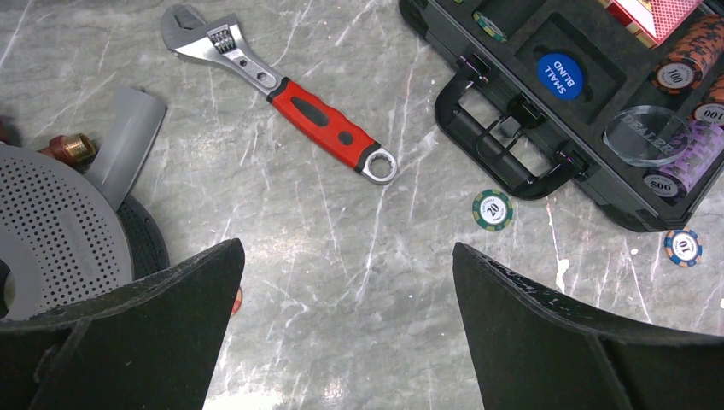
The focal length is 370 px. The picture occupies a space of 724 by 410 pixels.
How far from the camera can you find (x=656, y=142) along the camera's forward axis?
317 millimetres

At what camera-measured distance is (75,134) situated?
0.302 m

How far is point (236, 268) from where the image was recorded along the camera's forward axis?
0.145 m

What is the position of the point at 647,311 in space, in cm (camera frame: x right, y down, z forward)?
(28.1, 10.2, 35.7)

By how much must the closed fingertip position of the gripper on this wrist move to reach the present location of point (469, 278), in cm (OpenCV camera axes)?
(4.3, 0.7, -2.3)

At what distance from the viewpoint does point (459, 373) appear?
1.073 ft

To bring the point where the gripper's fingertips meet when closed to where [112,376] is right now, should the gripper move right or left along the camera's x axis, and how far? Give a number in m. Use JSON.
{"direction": "left", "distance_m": 0.043}

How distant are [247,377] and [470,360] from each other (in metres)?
0.195

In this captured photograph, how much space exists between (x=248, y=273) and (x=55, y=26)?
28.5 centimetres

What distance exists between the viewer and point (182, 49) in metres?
0.328

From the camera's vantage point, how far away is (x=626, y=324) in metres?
0.071

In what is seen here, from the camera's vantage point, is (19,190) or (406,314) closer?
(19,190)

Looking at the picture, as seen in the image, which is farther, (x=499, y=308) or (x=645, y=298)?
(x=645, y=298)

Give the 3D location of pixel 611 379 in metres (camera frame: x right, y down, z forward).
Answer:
(0.038, 0.026, 0.055)

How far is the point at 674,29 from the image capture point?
33.8 cm

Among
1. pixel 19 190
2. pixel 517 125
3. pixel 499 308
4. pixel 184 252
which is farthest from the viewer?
pixel 517 125

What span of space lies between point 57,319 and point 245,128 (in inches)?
11.31

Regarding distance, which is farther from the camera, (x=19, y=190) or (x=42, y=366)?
(x=19, y=190)

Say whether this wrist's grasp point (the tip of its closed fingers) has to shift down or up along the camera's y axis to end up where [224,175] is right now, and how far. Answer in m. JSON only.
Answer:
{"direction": "up", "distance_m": 0.046}

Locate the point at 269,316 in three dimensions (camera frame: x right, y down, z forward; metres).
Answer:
(-0.079, 0.093, 0.315)

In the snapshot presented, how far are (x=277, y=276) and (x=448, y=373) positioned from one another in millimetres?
175

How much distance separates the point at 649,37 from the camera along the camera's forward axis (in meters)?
0.334

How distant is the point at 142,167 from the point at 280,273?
15.3 cm

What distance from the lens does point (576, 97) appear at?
342 mm

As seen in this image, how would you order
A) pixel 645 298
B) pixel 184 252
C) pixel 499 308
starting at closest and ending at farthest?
pixel 499 308 → pixel 184 252 → pixel 645 298

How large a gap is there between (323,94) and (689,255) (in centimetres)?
40.3

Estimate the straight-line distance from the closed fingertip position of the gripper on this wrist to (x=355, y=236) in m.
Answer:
0.185
